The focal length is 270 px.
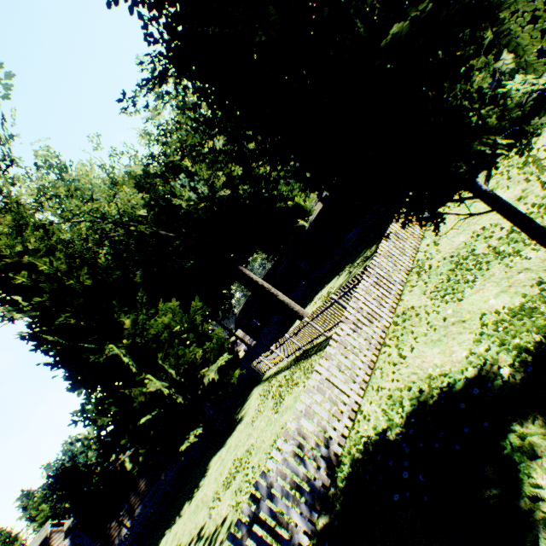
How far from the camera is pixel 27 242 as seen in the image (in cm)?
1769

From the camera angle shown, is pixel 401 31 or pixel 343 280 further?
pixel 343 280

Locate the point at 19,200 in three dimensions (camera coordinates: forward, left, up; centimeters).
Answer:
(1553, 1444, 410)

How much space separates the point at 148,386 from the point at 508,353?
1553cm

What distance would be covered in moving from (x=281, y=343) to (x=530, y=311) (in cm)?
1258

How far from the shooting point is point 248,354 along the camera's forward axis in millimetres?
41062

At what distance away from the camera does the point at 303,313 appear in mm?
20016

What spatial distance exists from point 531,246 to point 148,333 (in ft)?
56.0

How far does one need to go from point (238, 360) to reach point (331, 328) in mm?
25139

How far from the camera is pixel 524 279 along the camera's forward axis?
4480mm

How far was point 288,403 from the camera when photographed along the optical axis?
10.9 meters

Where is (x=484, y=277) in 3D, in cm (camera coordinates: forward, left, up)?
(543, -420, -9)

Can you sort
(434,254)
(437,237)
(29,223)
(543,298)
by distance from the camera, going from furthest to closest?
(29,223)
(437,237)
(434,254)
(543,298)

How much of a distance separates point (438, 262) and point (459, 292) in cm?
208

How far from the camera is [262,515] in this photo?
6.75 metres

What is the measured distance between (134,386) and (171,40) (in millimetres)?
17700

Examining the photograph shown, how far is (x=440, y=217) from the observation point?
3562mm

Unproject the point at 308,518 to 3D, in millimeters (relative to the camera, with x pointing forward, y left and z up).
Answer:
(5145, -667, -4622)

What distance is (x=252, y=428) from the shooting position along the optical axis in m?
13.3

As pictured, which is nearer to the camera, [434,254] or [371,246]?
[434,254]

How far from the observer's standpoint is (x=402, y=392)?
524 cm

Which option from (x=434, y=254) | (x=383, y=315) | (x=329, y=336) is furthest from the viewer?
(x=329, y=336)

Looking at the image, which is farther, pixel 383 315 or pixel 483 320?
pixel 383 315
